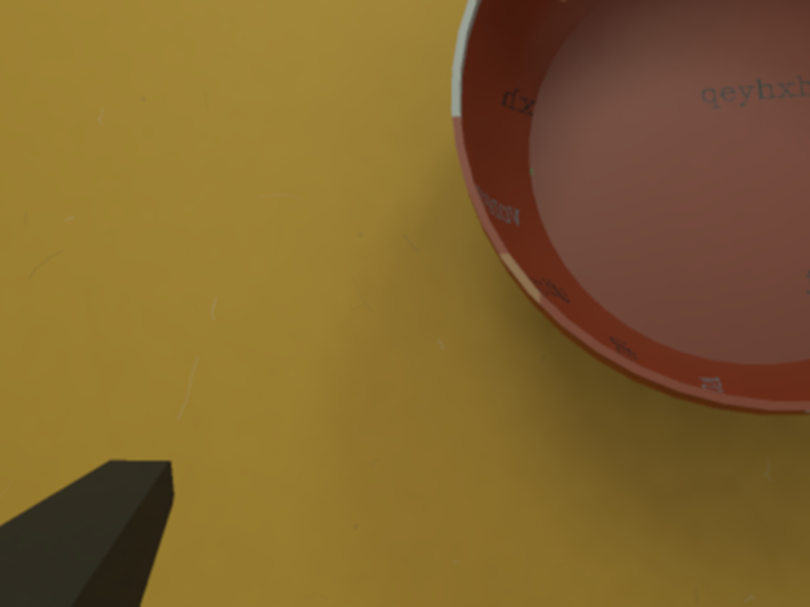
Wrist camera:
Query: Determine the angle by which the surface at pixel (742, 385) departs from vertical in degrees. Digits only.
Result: 34
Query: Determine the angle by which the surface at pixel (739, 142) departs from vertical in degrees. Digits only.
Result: 90
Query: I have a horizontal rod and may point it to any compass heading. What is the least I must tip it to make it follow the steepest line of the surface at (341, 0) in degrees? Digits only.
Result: 0
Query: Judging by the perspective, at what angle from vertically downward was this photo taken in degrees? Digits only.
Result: 15
